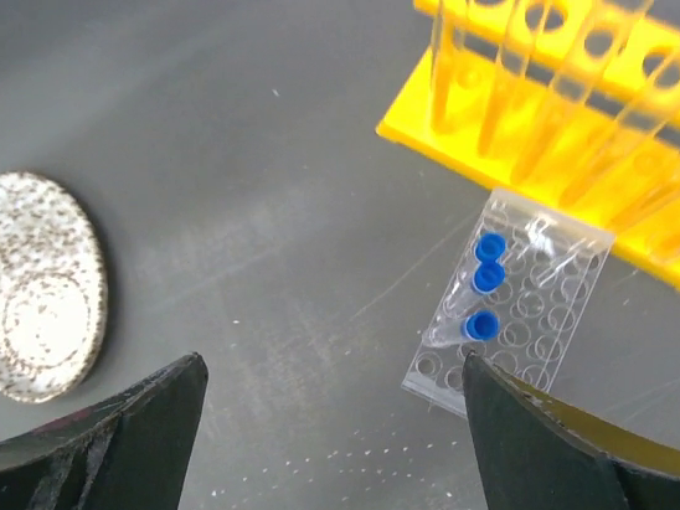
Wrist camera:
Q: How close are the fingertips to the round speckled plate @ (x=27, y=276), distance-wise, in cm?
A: 29.8 cm
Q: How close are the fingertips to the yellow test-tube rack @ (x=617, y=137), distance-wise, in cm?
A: 19.3 cm
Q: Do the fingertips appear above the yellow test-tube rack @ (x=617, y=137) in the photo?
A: no
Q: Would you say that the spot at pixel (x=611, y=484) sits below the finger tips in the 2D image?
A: yes
